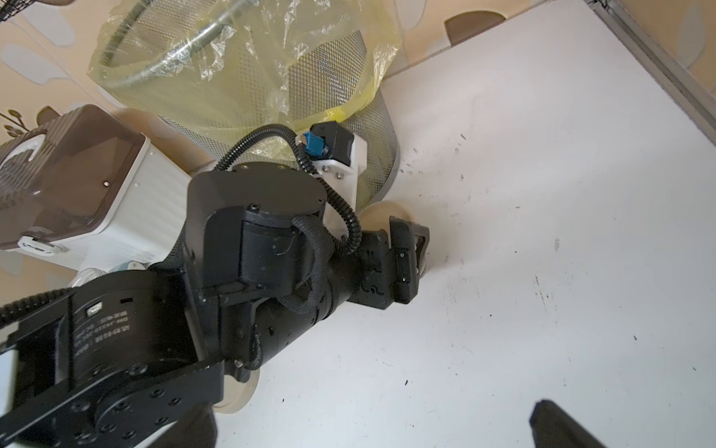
real distance the surface at (38, 441) to the surface at (441, 199): 39.4 centimeters
lens-to-surface at (156, 404) distance: 15.3 centimeters
real distance the surface at (704, 32) to the surface at (30, 11): 88.7 centimeters
estimated 3D distance, the surface at (156, 404) to the surface at (486, 97): 49.8 centimeters
lens-to-surface at (38, 441) distance: 14.5 centimeters
the surface at (704, 32) compared to the surface at (486, 97), nearer: the surface at (704, 32)
measured depth of the surface at (30, 11): 51.4 centimeters
